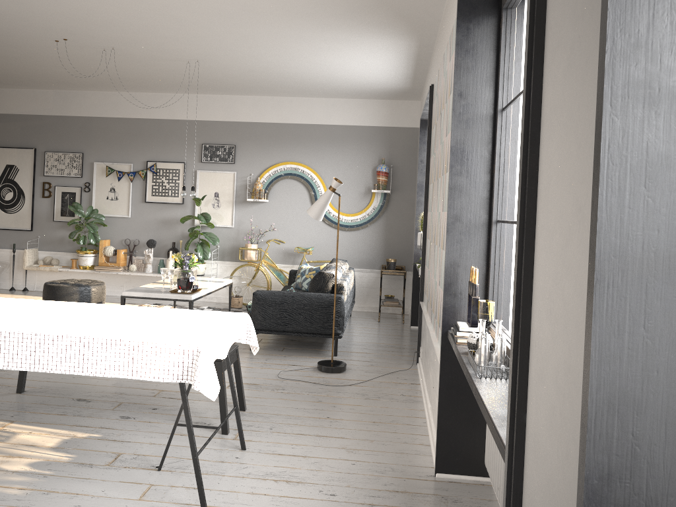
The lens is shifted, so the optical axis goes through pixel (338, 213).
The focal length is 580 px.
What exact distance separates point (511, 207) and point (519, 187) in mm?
1792

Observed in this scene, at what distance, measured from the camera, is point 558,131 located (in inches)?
47.6

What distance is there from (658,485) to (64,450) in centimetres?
327

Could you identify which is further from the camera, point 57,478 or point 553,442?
point 57,478

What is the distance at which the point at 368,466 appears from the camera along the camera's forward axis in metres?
3.24

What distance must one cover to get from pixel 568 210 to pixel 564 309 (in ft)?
0.63

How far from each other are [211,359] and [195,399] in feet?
5.90

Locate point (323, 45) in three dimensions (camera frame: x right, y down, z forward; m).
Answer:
(-0.14, -1.63, 5.67)

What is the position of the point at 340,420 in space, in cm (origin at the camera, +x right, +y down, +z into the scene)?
(2, 139, 393)

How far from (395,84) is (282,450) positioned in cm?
497

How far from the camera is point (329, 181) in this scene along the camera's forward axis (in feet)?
27.3

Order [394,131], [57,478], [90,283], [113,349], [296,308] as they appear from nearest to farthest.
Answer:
[113,349] < [57,478] < [296,308] < [90,283] < [394,131]

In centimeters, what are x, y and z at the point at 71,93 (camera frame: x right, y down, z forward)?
(-395, -178, 866)

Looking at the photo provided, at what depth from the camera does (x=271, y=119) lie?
8393 mm

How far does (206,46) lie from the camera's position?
19.3ft

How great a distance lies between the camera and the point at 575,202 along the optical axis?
3.53 ft

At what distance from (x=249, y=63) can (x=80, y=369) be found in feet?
14.9

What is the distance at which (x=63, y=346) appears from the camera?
2.68 metres

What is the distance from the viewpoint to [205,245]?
26.9ft

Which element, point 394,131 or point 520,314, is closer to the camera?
point 520,314

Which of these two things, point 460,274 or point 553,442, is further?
point 460,274

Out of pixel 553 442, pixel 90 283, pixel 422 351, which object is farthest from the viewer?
pixel 90 283

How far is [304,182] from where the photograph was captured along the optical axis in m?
8.31
